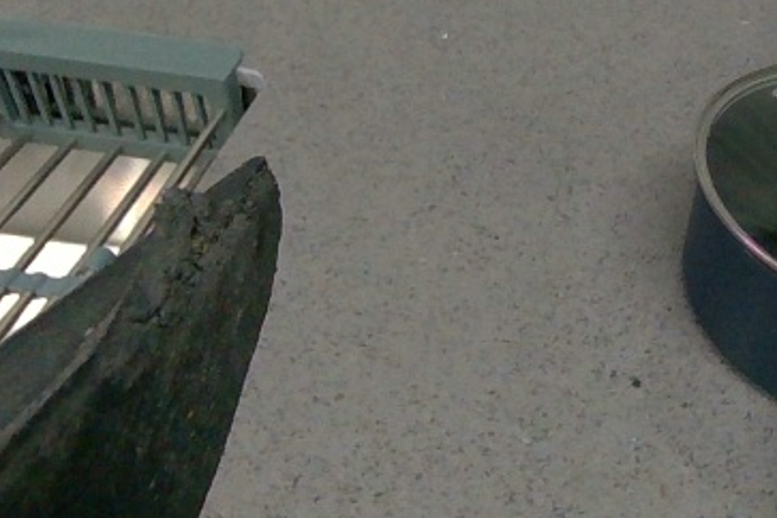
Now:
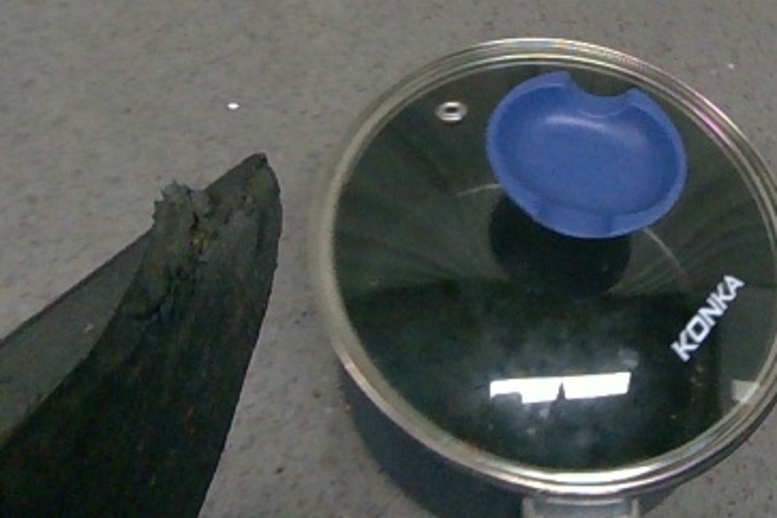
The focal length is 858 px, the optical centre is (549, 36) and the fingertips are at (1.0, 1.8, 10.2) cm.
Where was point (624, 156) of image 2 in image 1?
out of view
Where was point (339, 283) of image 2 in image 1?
[715, 186]
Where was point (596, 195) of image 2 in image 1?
out of view
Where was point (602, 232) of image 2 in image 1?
out of view
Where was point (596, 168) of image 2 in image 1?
out of view
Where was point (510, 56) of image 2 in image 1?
out of view
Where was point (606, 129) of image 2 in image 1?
out of view
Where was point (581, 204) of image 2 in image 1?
out of view
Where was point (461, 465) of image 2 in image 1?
out of view
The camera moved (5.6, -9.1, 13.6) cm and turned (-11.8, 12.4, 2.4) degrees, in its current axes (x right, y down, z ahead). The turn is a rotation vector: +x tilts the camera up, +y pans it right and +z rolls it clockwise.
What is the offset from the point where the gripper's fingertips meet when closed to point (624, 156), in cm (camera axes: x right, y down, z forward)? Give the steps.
Same point in image 1: out of view, so can't triangulate
Estimated depth: about 26.5 cm
Right of the camera = (x - centre x) * depth / focal length = (624 - 549) * 26.5 / 858 = 2.3 cm
Down from the camera = (y - centre y) * depth / focal length = (156 - 36) * 26.5 / 858 = 3.7 cm
Offset = (right, down, depth) - fingertips = (2.3, 3.7, 26.5) - (1.0, 1.8, 10.2) = (1.3, 1.9, 16.3) cm
If I closed now, would that point be between the fingertips? no
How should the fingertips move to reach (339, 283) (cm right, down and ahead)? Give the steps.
Same point in image 1: (715, 186)
Lens distortion: small
With the camera's turn undone = (715, 186) rotated by (11.8, -12.4, -2.4) degrees = (528, 3)
Disparity in y = 3 - 283 = -280 px
Pixels from centre = 3 - 36 = -33 px
Depth = (focal length * move down - pixels from centre * move ahead) / disparity = (858 * (-9.1) - (-33) * 13.6) / (-280) = (-7807.8 - (-448.8)) / (-280) = -7359 / (-280) = 26.3 cm
Right of the camera = (x - centre x) * depth / focal length = (339 - 549) * 26.3 / 858 = -6.4 cm
Down from the camera = (y - centre y) * depth / focal length = (283 - 36) * 26.3 / 858 = 7.6 cm
Offset = (right, down, depth) - fingertips = (-6.4, 7.6, 26.3) - (1.0, 1.8, 10.2) = (-7.4, 5.8, 16.1) cm
If I closed now, would that point be between the fingertips? no
